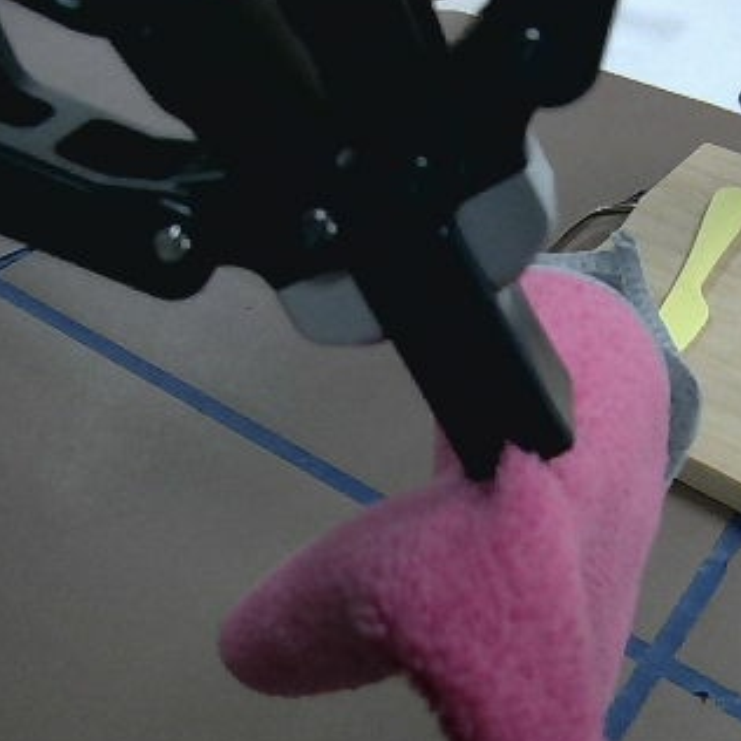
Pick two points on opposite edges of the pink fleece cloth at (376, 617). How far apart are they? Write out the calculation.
Real span ≈ 8.0 cm
Edges: (237, 609), (626, 634)
Span in pixels = √((626 − 237)² + (634 − 609)²) = 390 px
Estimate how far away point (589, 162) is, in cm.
65.7
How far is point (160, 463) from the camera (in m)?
0.483
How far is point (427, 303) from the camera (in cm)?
16.4
